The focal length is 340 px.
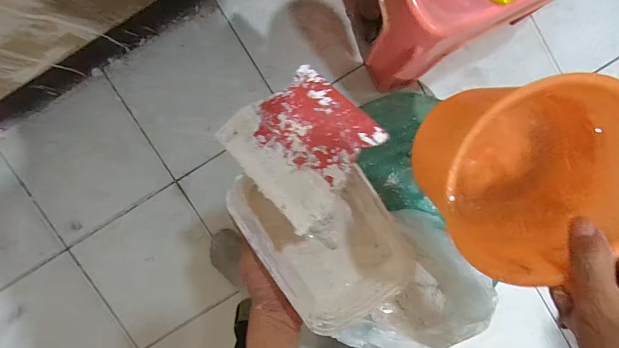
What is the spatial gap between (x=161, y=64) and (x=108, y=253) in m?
0.452

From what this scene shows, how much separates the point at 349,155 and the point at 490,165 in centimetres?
12.4

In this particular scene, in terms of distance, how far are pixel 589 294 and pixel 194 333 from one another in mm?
815

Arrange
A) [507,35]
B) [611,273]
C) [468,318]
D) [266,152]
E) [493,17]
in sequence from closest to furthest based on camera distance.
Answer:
1. [611,273]
2. [266,152]
3. [468,318]
4. [493,17]
5. [507,35]

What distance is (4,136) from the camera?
77.1 cm

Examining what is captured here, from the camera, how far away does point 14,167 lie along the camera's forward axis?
76.4 cm

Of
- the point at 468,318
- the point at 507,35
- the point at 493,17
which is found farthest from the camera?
the point at 507,35

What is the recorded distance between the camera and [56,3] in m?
0.524

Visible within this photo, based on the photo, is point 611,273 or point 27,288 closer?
point 611,273

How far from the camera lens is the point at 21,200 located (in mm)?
759

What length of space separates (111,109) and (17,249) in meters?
0.382

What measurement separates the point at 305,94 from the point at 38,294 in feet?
2.815

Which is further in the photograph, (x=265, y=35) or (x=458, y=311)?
(x=265, y=35)

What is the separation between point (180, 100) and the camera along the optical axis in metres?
0.771

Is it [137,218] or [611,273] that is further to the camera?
[137,218]

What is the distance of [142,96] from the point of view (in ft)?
2.501

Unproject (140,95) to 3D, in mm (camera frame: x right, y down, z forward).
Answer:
(-383, -177, 762)

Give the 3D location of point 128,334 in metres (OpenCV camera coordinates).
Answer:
(-0.432, 0.384, 0.803)

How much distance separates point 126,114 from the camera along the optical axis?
76.1 cm

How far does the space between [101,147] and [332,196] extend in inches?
27.30

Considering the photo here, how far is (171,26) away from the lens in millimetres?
748

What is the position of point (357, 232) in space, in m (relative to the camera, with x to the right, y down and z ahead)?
(0.050, 0.061, 0.349)

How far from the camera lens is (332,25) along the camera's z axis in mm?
742
